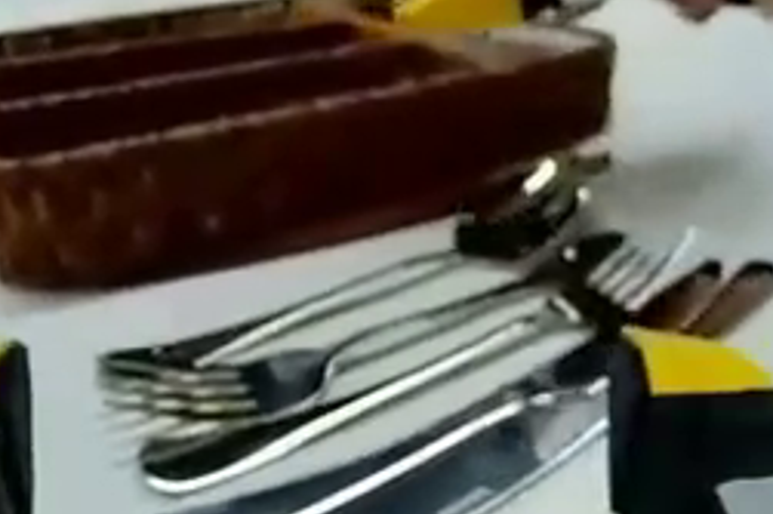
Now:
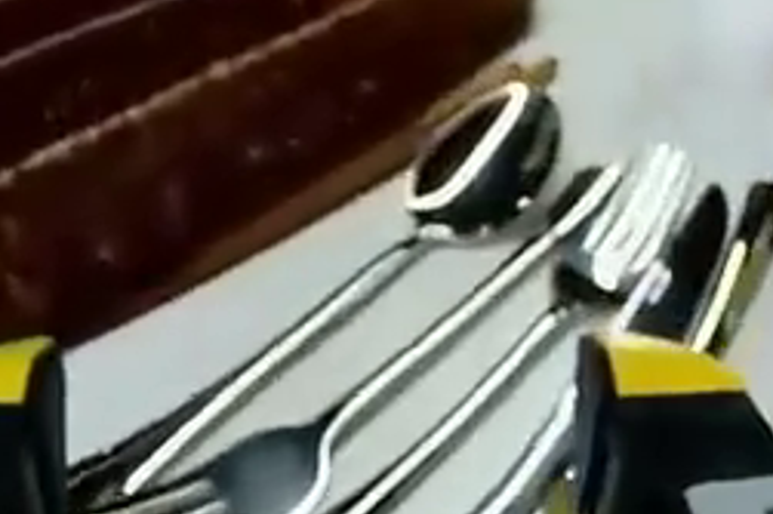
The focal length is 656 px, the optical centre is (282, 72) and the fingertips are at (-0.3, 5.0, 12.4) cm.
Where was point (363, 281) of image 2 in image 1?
[401, 273]
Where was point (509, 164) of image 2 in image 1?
[537, 209]
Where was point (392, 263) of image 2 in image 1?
[429, 267]
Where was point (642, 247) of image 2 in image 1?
[638, 290]
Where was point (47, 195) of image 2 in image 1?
[177, 161]
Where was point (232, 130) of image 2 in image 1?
[328, 152]
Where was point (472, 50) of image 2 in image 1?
[542, 136]
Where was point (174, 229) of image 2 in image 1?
[266, 213]
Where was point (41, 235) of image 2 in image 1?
[163, 197]
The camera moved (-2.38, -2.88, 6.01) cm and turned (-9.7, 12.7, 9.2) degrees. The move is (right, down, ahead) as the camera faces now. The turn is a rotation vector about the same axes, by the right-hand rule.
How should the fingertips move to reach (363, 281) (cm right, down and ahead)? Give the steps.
In image 1: (401, 273)
Lens distortion: small
With the camera's turn undone = (401, 273) rotated by (9.7, -12.7, -9.2) degrees = (273, 145)
Shift in y = 145 - 281 = -136 px
Pixels from centre = 145 - 72 = 73 px
Depth = (focal length · move down - pixels from centre · move ahead) / shift = (656 · (-2.88) - 73 · 6.01) / (-136) = (-1889.28 - 438.73) / (-136) = -2328.01 / (-136) = 17.1 cm
Right of the camera ≈ 2.2 cm
Down from the camera ≈ 5.7 cm
Offset = (right, down, depth) - fingertips = (2.2, 5.7, 17.1) - (-0.3, 5.0, 12.4) = (2.5, 0.7, 4.7) cm
Is that point where the fingertips would close? no
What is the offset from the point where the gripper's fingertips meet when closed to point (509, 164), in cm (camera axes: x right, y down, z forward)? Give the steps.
In image 1: (537, 209)
Lens distortion: noticeable, but triangulation still works here
With the camera's turn undone = (537, 209) rotated by (9.7, -12.7, -9.2) degrees = (387, 63)
Shift in x = 387 - 509 = -122 px
Pixels from centre = 387 - 282 = 105 px
Depth = (focal length · move right - pixels from centre · move ahead) / shift = (656 · (-2.38) - 105 · 6.01) / (-122) = (-1561.28 - 631.05) / (-122) = -2192.33 / (-122) = 18.0 cm
Right of the camera ≈ 6.5 cm
Down from the camera ≈ 2.7 cm
Offset = (right, down, depth) - fingertips = (6.5, 2.7, 18.0) - (-0.3, 5.0, 12.4) = (6.8, -2.3, 5.6) cm
Is that point where the fingertips would close? no
